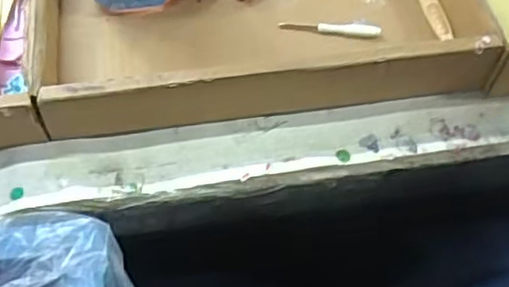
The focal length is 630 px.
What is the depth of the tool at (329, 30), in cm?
54.2
